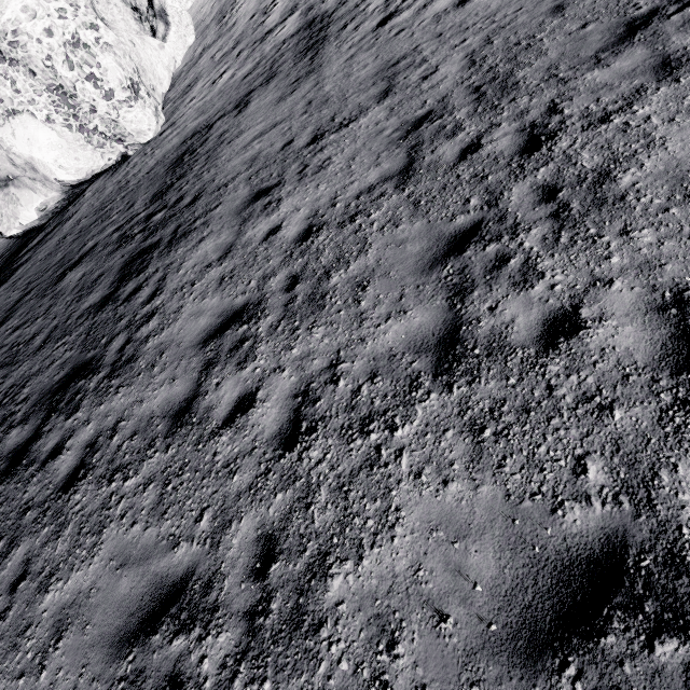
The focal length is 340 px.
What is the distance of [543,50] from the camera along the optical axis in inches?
278

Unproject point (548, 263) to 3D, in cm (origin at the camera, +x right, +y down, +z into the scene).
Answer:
(248, -99, 421)

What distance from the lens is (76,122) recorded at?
634 inches

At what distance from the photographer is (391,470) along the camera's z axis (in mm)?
3576

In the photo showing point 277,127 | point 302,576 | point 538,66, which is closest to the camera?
point 302,576

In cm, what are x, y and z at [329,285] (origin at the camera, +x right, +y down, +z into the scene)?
(-26, -98, 565)

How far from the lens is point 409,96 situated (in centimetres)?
841

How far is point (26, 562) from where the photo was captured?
5.00 m

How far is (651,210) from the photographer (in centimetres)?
404

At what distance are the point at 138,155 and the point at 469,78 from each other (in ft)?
55.8

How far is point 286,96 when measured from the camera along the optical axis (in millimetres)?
12312

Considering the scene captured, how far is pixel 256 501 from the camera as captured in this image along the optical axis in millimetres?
4012

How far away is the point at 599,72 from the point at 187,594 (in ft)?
32.1

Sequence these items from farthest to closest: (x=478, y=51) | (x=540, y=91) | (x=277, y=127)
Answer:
(x=277, y=127) → (x=478, y=51) → (x=540, y=91)

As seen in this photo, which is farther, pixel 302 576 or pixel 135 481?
pixel 135 481

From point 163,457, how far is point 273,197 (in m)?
6.23

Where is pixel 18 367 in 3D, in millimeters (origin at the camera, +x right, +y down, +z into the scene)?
(-8744, 593, 9250)

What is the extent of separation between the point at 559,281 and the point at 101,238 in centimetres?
1461

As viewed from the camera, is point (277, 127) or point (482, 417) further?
point (277, 127)

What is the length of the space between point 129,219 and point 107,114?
8.11 metres

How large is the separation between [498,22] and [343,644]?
12.7 m

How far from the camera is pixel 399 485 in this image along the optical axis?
11.4 ft

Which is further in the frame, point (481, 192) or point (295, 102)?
point (295, 102)
